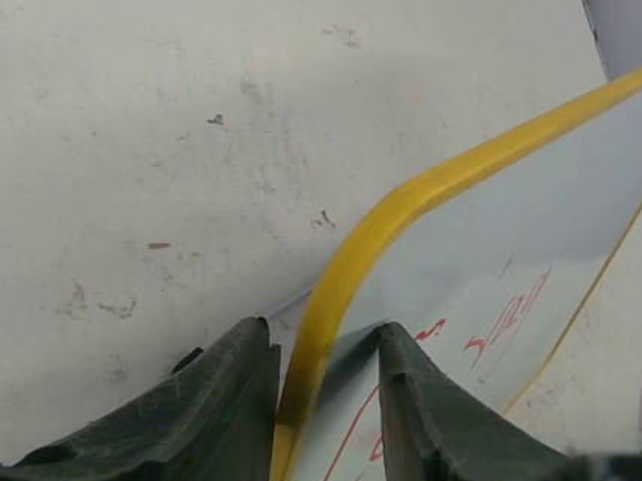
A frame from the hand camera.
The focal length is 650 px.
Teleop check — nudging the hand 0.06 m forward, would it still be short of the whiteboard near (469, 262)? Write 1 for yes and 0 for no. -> 0
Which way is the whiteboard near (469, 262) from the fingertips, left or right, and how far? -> 3.8 cm right
